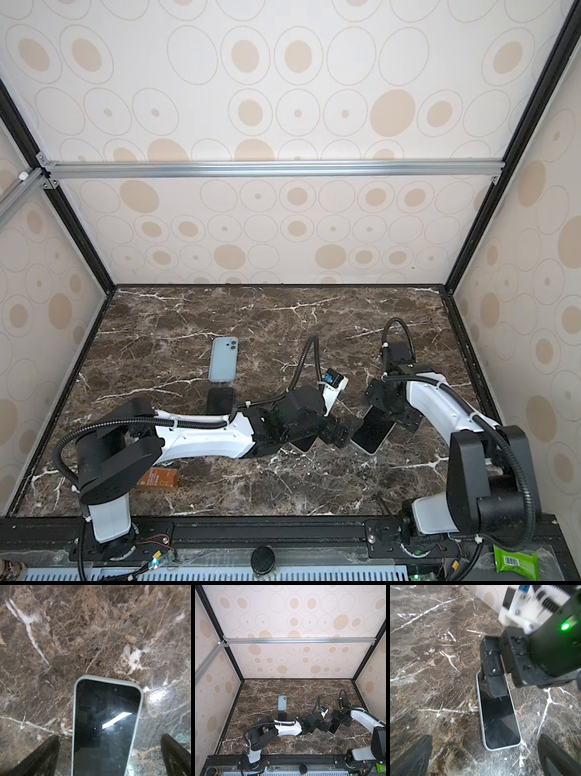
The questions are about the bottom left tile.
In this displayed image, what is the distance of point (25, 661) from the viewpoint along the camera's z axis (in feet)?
0.45

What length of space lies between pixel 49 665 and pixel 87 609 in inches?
2.77

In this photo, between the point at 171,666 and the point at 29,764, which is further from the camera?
the point at 171,666

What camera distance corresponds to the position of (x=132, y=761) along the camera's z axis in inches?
5.57

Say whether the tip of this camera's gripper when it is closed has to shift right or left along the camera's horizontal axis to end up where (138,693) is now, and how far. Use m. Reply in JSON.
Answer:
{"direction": "right", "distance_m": 0.033}

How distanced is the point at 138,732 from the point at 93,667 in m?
0.09

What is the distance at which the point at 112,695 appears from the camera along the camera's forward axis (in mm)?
113

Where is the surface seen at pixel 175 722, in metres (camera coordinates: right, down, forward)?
(0.096, 0.047, 0.115)

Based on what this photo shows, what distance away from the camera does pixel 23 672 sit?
14.1 centimetres

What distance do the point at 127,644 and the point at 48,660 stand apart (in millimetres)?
89

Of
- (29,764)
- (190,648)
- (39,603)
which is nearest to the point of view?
(29,764)

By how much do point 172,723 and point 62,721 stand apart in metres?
0.14

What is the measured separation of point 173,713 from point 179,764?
64 millimetres

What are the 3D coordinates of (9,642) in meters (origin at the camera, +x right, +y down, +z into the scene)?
(-0.095, -0.040, 0.135)

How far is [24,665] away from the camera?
138 mm

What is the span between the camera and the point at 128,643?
106mm

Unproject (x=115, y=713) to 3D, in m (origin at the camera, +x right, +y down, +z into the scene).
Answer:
(0.024, 0.035, 0.118)

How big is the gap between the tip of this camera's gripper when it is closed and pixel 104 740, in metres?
0.04

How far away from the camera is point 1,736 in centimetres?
17.5

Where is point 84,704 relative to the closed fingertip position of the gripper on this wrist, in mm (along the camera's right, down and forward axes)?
(-24, -24, 29)

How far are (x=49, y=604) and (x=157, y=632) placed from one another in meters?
0.11

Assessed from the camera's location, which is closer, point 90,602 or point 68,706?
point 90,602

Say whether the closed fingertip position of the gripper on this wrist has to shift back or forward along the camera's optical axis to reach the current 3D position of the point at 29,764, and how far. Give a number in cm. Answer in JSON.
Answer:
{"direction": "back", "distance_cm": 2.3}

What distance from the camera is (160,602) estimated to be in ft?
0.30

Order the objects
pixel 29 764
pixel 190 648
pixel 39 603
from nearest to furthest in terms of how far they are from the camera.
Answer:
pixel 29 764
pixel 190 648
pixel 39 603

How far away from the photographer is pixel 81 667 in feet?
0.40

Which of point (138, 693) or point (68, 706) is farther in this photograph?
point (68, 706)
